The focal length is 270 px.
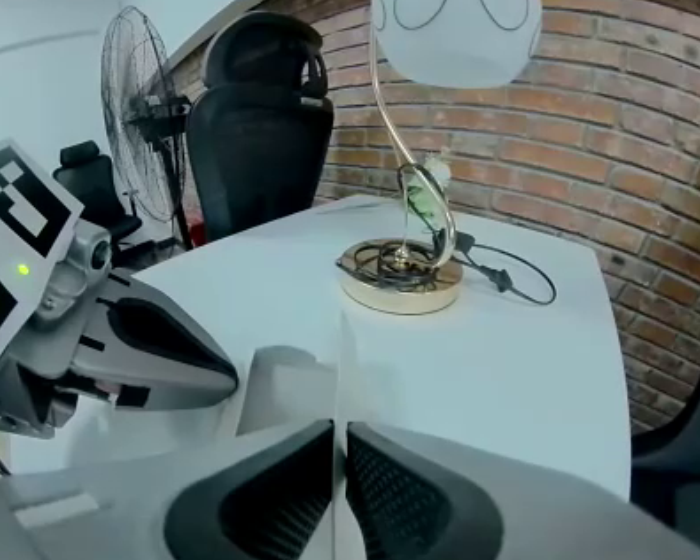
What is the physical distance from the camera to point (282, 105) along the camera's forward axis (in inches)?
18.48

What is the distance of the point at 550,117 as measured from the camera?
1.494ft

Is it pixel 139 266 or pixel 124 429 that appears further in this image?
pixel 139 266

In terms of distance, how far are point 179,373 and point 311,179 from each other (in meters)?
0.692

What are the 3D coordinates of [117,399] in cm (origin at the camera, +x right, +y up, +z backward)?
(-12.8, -6.5, -11.4)

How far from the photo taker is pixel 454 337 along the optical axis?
0.829ft

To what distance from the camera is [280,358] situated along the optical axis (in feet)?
0.733

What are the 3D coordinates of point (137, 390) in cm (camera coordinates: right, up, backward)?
(-11.6, -6.0, -11.9)

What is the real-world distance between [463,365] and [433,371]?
0.029 metres

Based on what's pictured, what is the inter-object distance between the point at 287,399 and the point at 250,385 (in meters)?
0.032

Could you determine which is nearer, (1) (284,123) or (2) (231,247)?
(2) (231,247)

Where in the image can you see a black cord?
(518, 279)

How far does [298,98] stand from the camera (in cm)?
48.9

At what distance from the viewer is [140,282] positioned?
167 mm

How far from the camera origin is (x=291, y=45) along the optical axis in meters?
0.455

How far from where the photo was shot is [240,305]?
0.299 meters

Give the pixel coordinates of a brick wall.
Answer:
(667, 57)

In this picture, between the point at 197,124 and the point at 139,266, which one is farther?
the point at 139,266

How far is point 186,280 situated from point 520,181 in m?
0.695
